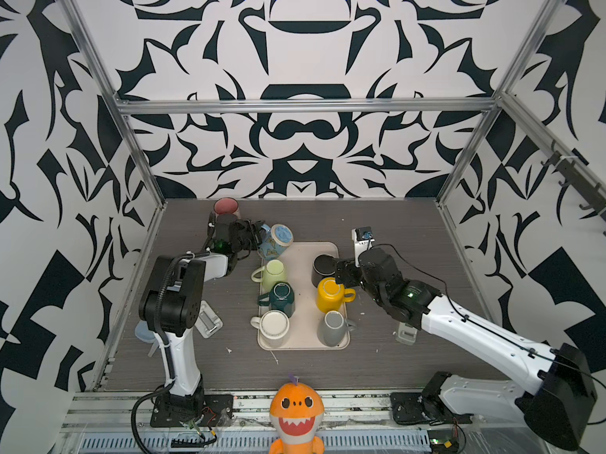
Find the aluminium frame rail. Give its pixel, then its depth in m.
(124, 105), 0.939 m
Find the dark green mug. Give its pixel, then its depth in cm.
(281, 297), 83.7 cm
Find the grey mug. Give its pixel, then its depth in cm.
(331, 329), 79.1 cm
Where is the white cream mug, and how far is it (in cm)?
(273, 326), 81.5 cm
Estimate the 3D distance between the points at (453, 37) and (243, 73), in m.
0.60
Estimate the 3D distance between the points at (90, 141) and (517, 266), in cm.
129.6
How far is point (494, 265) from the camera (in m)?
0.96
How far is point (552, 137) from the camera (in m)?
0.75
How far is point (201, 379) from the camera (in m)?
0.68
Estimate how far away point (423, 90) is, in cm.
93.9
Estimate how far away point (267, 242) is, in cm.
96.9
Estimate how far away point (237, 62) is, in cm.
86.5
